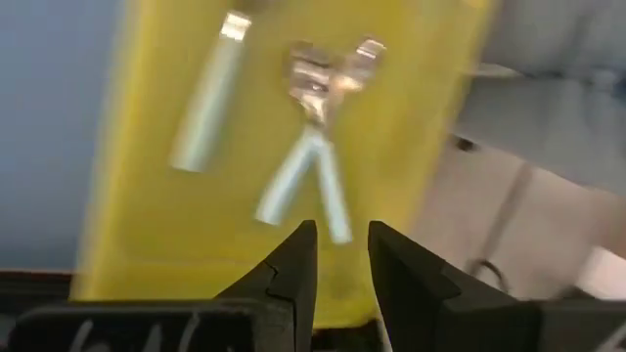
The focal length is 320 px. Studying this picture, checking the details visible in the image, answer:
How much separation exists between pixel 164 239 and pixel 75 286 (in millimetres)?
59

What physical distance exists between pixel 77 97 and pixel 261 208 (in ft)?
0.446

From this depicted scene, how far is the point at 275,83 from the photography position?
0.727 ft

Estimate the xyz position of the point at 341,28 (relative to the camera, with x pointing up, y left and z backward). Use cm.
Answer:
(10.9, -1.9, -22.8)

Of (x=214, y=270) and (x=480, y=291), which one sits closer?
(x=480, y=291)

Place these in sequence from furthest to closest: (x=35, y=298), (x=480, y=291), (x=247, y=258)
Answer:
(x=247, y=258)
(x=35, y=298)
(x=480, y=291)

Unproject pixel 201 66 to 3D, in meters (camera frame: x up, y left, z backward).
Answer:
(0.071, 0.072, -0.199)

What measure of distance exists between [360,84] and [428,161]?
8.0 cm

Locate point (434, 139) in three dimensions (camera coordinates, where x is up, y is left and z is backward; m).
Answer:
(0.029, -0.087, -0.231)

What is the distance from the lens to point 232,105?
0.701ft

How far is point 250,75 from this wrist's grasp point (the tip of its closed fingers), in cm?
14.6

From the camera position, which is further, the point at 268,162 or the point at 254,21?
the point at 268,162

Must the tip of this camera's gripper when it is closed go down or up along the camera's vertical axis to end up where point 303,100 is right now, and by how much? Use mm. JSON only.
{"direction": "up", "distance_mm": 77}

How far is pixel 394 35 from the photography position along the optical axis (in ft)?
0.809

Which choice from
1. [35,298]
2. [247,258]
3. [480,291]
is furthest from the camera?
[247,258]

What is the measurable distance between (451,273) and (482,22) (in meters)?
0.215

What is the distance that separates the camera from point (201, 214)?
9.08 inches

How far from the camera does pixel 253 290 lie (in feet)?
0.199

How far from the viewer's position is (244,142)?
22.5 cm

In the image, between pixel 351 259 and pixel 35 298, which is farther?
pixel 351 259

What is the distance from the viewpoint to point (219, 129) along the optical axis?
0.709 feet

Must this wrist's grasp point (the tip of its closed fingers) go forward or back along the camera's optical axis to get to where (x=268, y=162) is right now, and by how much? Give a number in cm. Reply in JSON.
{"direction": "forward", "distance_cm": 12.9}

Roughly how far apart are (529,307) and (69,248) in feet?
0.820

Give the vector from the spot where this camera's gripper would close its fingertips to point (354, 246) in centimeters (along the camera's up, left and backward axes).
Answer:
(-3.9, -2.3, -16.0)

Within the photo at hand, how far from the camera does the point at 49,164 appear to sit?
0.184m

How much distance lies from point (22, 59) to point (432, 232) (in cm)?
36.8

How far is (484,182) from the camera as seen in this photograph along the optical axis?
366 millimetres
